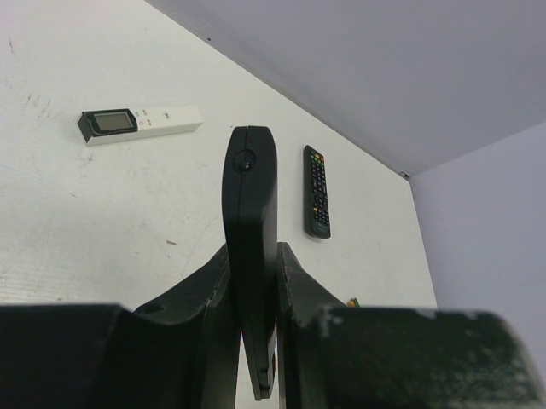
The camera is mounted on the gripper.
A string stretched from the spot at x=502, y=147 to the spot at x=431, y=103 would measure 10 inches.
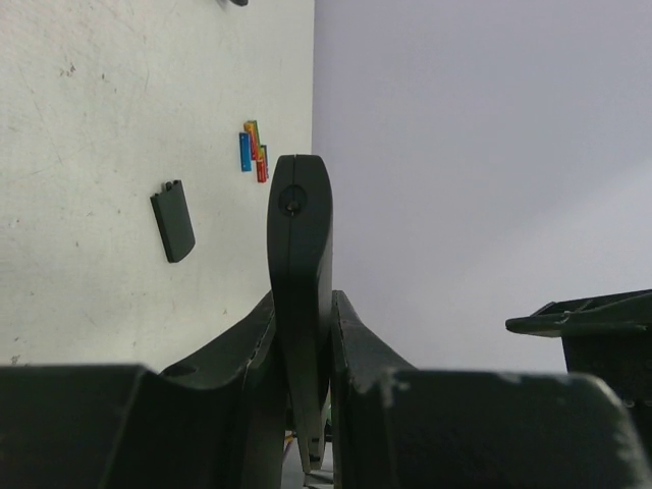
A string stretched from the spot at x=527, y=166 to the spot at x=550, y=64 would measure 8 inches.
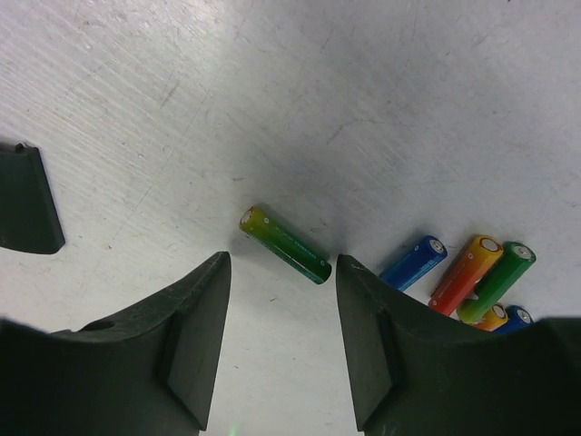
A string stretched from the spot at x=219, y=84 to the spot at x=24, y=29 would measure 2 inches.
